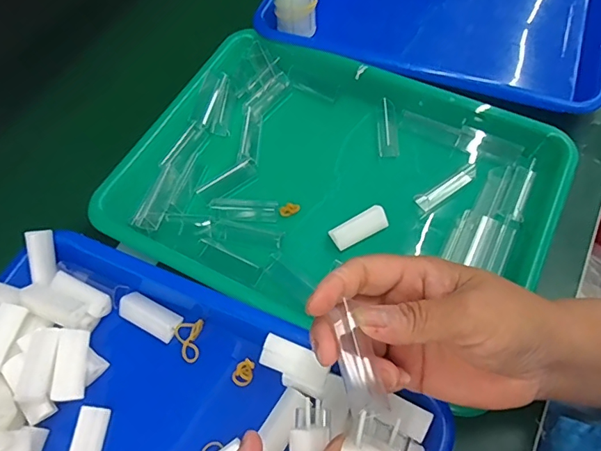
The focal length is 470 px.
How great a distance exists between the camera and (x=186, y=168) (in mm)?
411

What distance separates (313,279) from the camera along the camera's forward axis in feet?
1.147

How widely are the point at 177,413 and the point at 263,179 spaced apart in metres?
0.196

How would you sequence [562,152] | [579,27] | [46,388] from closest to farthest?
1. [46,388]
2. [562,152]
3. [579,27]

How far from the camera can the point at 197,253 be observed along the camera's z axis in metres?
0.362

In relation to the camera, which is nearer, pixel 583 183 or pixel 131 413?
pixel 131 413

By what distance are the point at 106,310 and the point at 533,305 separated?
284 millimetres

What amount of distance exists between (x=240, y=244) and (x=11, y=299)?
165 millimetres

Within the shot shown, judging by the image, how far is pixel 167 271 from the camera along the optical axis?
1.127 ft

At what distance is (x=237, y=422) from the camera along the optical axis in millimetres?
311

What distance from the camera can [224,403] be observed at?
0.320 metres

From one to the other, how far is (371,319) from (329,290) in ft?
0.081

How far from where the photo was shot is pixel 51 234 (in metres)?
0.357

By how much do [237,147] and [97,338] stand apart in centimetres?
19.6

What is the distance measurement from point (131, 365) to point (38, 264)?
0.104 m

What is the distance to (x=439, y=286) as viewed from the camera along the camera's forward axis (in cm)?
24.0

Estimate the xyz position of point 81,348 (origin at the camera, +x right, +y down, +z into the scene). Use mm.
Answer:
(-151, 84, 320)

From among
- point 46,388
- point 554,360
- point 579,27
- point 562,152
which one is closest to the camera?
point 554,360

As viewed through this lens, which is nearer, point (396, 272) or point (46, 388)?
point (396, 272)

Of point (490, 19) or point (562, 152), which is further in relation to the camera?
point (490, 19)

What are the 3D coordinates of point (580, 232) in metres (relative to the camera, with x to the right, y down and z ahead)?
(0.221, 0.006, 0.369)

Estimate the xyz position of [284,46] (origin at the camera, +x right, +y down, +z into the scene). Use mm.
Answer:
(-15, -172, 449)

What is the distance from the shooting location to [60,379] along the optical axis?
30.5cm
